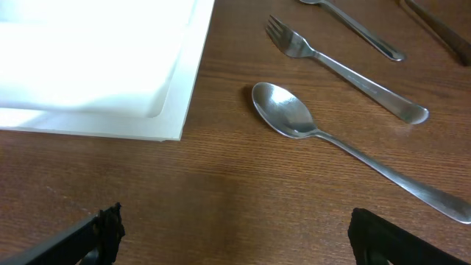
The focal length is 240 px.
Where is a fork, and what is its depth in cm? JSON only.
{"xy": [293, 45], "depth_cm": 26.5}
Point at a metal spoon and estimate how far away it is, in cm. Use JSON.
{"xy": [394, 54], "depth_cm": 26.4}
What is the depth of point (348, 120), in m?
0.224
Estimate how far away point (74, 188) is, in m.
0.196
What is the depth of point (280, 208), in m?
0.184
